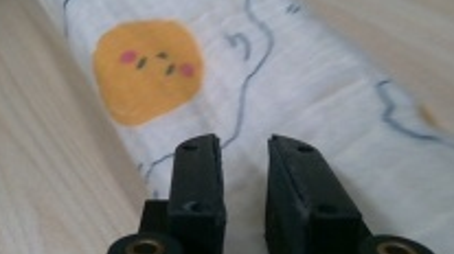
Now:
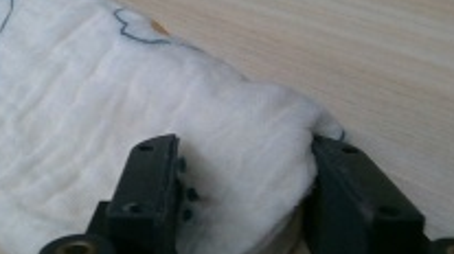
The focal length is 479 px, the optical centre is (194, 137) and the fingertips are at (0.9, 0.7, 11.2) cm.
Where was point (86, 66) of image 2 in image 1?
[337, 143]
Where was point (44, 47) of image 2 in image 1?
[297, 105]
